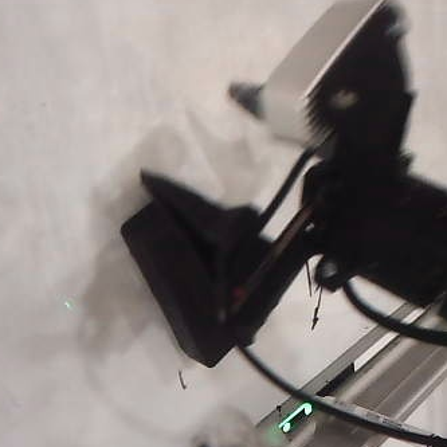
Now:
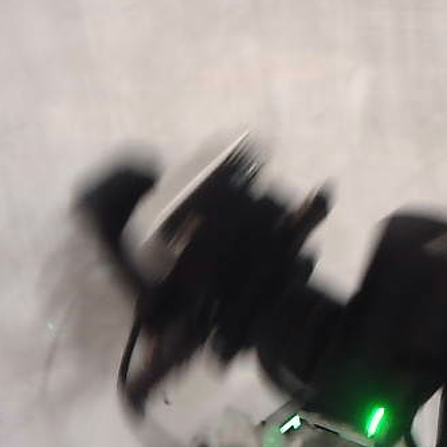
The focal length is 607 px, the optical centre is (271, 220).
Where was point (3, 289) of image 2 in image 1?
[21, 271]
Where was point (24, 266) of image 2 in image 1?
[43, 248]
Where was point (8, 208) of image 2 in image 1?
[27, 189]
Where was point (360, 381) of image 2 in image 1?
moved
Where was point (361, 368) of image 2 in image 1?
moved
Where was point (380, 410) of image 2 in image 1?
moved
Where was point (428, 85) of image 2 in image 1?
out of view
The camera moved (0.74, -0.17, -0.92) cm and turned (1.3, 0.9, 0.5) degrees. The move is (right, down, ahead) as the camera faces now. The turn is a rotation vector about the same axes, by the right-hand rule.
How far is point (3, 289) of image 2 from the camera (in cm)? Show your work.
Match in image 1: (21, 271)
Lens distortion: small
Without the rotation = (21, 271) rotated by (-1.3, -0.9, -0.5) degrees = (10, 288)
Disparity in x = 10 - 3 = 7 px, too small to triangulate
Estimated depth ~ 33.0 cm
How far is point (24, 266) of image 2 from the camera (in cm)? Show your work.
Match in image 1: (43, 248)
Lens distortion: small
Without the rotation = (43, 248) rotated by (-1.3, -0.9, -0.5) degrees = (32, 264)
Disparity in x = 32 - 24 = 8 px, too small to triangulate
Estimated depth ~ 33.6 cm
